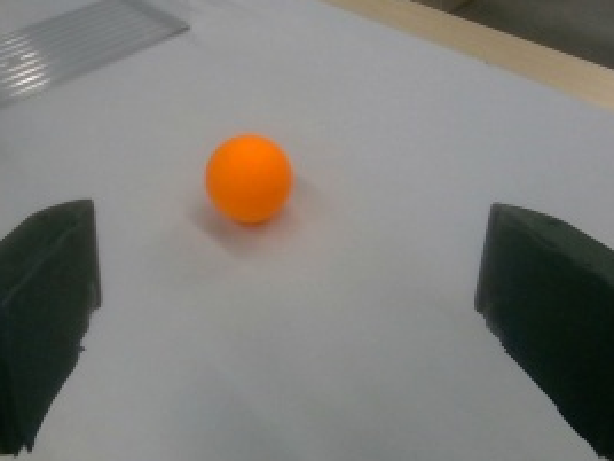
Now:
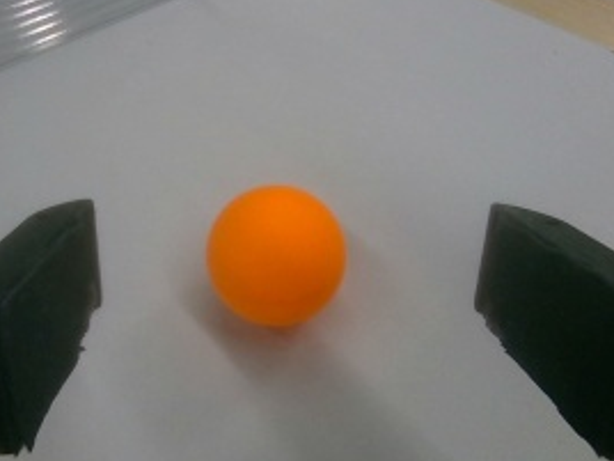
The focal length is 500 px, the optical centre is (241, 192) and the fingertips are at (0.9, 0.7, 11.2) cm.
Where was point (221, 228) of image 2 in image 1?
[214, 160]
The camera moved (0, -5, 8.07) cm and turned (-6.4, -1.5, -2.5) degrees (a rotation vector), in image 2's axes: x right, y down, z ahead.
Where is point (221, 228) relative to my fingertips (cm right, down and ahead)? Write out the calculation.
Match in image 1: (214, 160)
Lens distortion: small
With the camera's turn undone = (214, 160) rotated by (6.4, 1.5, 2.5) degrees = (230, 102)
Disparity in y = 102 − 228 = -126 px
Pixels from centre = 102 − 192 = -90 px
Depth = (focal length × move down − pixels from centre × move ahead) ÷ disparity = (500 × (-5) − (-90) × 8.07) ÷ (-126) = (-2500 − (-726.3)) ÷ (-126) = -1773.7 ÷ (-126) = 14.1 cm
Right of the camera = (x − centre x) × depth ÷ focal length = (221 − 241) × 14.1 ÷ 500 = -0.6 cm
Down from the camera = (y − centre y) × depth ÷ focal length = (228 − 192) × 14.1 ÷ 500 = 1.0 cm
From the fingertips = (right, down, depth) − fingertips = (-0.6, 1.0, 14.1) − (0.9, 0.7, 11.2) = (-1.5, 0.3, 2.9) cm
If I closed now, would that point be between the fingertips? no
